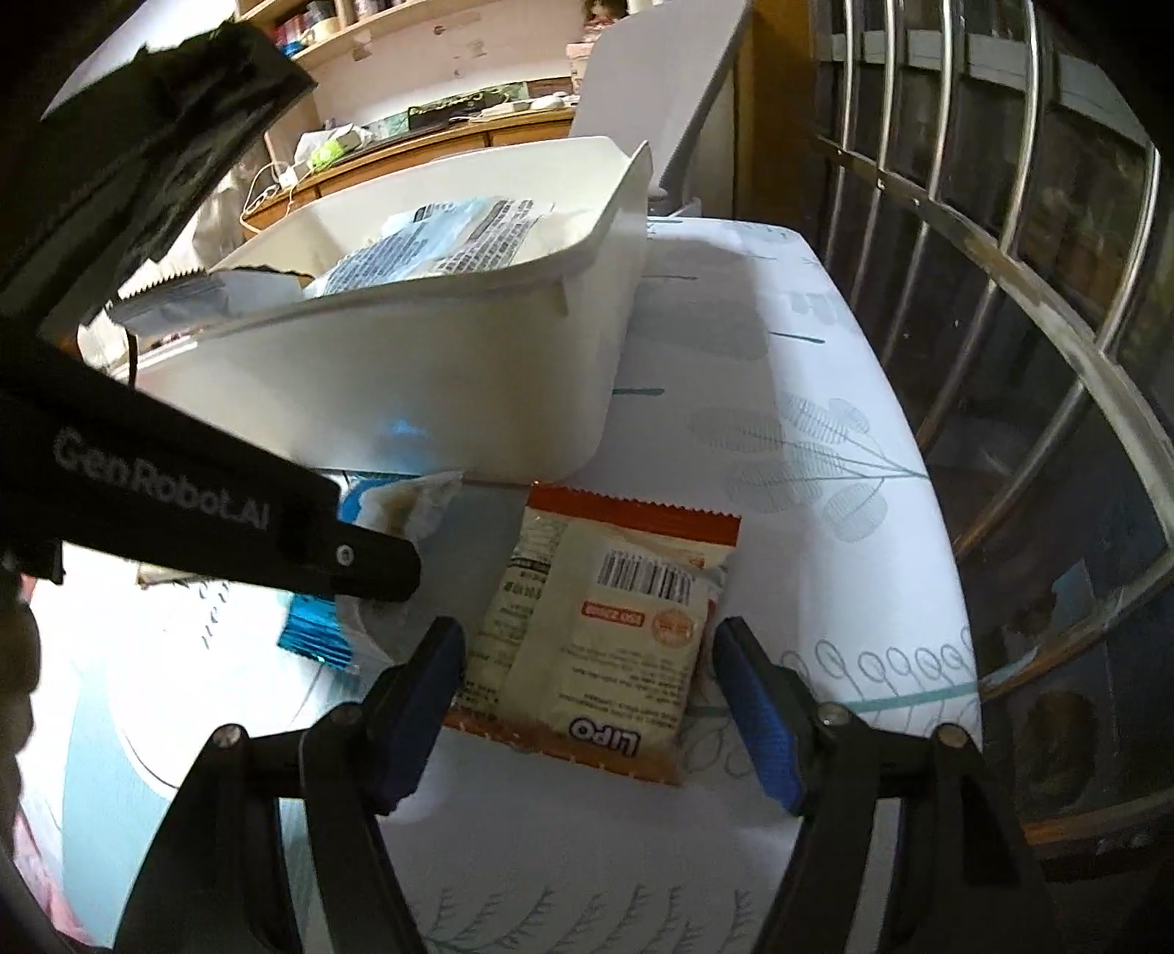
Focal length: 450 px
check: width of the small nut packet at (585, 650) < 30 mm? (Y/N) N
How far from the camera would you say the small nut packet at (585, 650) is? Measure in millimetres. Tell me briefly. About 117 mm.
